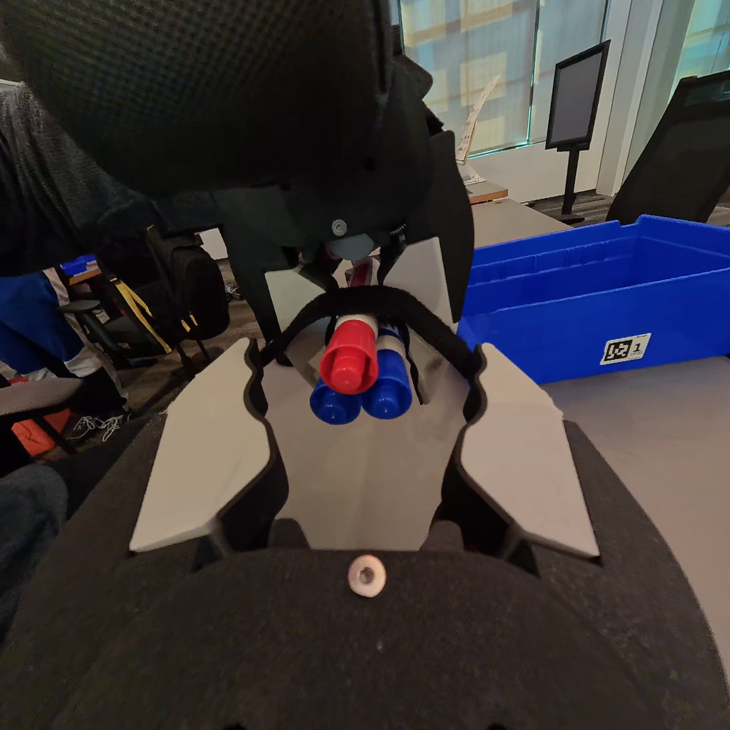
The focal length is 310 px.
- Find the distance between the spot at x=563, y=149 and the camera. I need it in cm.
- About 143.4 centimeters
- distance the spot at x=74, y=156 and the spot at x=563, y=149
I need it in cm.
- About 187.6 centimeters
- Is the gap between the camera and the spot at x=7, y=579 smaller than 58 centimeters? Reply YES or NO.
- YES
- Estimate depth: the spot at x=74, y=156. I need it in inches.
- About 8.5 inches
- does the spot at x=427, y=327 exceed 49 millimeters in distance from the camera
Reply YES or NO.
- YES
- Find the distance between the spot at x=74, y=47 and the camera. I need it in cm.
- About 3.1 centimeters
